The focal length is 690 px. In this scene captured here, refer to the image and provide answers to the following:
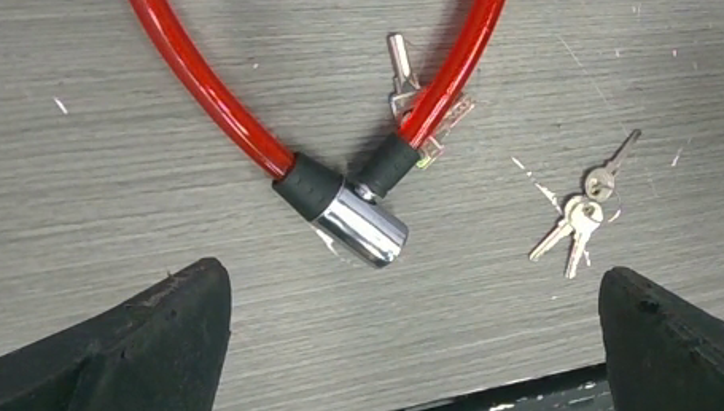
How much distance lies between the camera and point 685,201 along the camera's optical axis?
0.36 metres

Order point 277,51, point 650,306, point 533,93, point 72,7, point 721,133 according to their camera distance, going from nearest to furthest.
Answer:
point 650,306
point 72,7
point 277,51
point 533,93
point 721,133

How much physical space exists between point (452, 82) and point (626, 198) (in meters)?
0.13

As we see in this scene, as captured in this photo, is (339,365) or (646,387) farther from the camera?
(339,365)

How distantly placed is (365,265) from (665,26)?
191mm

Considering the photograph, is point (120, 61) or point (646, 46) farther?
point (646, 46)

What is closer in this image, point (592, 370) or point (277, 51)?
point (277, 51)

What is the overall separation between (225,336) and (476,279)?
21.7 centimetres

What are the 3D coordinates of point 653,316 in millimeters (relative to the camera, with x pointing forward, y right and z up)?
(107, 47, -18)

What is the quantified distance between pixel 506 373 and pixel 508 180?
0.355 feet

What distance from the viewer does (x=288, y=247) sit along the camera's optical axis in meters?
0.32

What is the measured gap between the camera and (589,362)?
38.0 centimetres

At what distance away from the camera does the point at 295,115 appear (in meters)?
0.30

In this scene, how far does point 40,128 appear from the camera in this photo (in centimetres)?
27.5

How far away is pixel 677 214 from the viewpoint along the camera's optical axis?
0.36 meters

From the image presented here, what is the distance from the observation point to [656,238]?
0.37 meters

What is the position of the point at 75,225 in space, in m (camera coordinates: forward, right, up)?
(0.289, -0.115, -0.008)

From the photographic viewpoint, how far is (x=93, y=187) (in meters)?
0.29

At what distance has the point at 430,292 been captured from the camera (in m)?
0.34

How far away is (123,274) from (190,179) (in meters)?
0.05

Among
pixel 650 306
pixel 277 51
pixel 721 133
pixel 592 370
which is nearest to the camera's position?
pixel 650 306

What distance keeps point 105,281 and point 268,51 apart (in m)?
0.12

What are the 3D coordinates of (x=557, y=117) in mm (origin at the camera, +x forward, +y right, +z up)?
(329, 96, 43)
